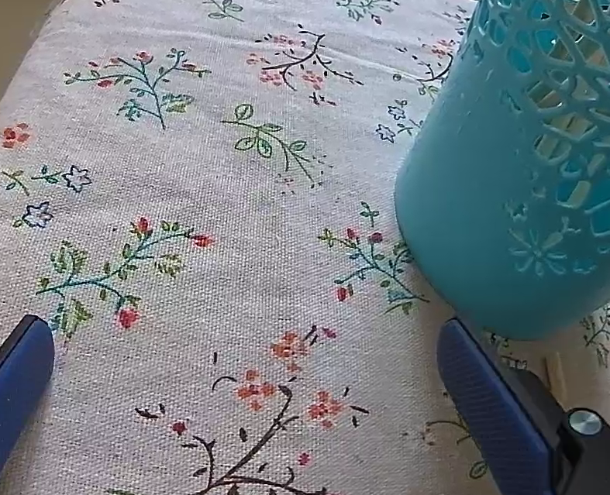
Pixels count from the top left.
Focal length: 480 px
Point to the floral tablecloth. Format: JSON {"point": [214, 118]}
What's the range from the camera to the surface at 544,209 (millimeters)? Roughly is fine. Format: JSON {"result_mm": 115}
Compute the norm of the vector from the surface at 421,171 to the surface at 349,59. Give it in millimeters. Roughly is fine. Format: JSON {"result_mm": 91}
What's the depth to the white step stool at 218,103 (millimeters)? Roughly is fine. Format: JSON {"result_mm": null}
